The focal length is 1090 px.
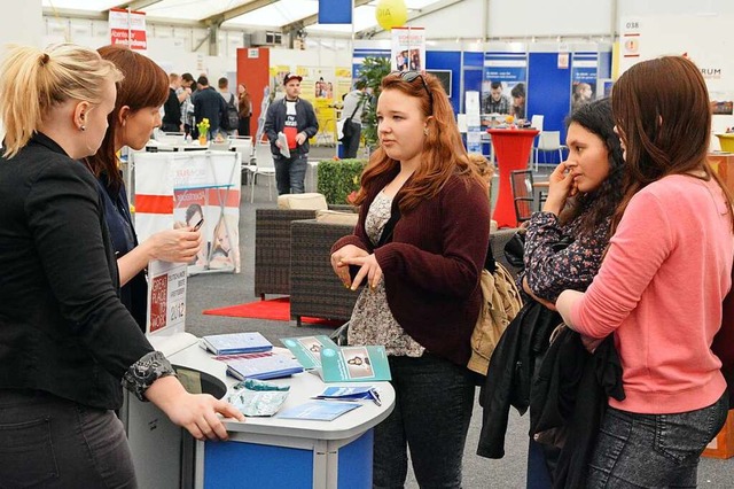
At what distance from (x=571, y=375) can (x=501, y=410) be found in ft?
0.92

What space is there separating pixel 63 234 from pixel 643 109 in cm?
107

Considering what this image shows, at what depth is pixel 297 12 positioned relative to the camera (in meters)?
29.7

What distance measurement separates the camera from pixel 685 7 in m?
24.3

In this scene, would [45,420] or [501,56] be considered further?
[501,56]

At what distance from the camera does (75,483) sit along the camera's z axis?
5.92ft

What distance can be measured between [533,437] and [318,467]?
51 centimetres

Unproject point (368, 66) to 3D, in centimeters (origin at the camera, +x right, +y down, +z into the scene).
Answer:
(2, -210, 1288)

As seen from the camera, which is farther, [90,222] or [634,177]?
[634,177]

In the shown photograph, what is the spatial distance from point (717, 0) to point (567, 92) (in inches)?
167

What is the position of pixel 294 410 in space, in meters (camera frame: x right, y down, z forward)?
(-0.15, 0.33, 2.18)

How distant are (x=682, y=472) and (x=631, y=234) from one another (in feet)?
1.62

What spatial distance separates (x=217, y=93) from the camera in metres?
17.1

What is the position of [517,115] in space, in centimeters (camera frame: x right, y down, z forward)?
(314, -268, 2277)

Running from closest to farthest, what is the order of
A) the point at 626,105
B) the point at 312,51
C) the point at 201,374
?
the point at 626,105 → the point at 201,374 → the point at 312,51

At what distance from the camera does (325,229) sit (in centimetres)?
680

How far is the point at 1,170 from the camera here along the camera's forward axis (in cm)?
176

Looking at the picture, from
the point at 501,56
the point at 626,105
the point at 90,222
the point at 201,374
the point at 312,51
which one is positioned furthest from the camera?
the point at 312,51

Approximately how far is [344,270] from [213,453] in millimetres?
681

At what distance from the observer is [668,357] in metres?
2.06

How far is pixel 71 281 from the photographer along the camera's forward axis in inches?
67.7

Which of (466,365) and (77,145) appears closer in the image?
(77,145)

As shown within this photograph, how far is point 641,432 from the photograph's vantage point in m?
2.08
